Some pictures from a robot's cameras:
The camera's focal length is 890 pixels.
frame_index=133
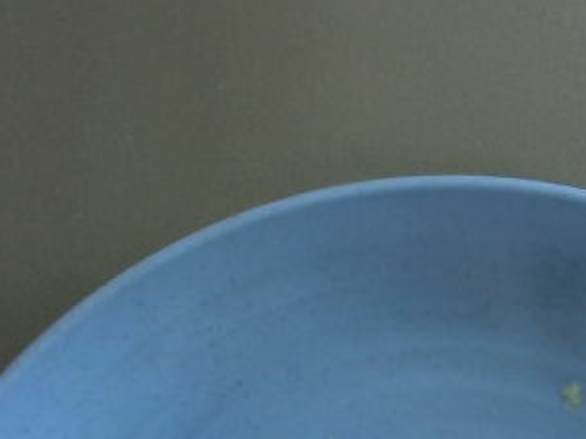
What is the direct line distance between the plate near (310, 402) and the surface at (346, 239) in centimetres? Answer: 3.8 centimeters
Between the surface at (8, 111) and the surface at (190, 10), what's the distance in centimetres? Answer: 5.1 centimeters
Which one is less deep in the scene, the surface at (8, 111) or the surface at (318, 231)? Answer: the surface at (318, 231)
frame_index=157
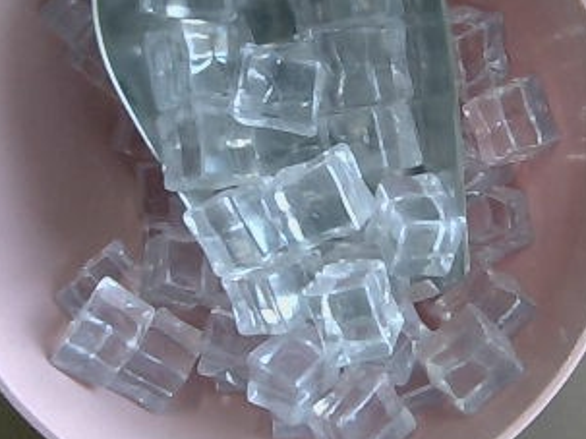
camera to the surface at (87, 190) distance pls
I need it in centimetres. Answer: 32.2 centimeters
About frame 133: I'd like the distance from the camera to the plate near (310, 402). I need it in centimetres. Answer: 19.3 centimeters
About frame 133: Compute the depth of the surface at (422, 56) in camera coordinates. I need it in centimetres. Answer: 21.4 centimeters
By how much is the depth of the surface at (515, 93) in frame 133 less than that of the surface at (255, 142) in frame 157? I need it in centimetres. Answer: 5.2 centimeters
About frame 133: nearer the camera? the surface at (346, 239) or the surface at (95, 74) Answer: the surface at (346, 239)
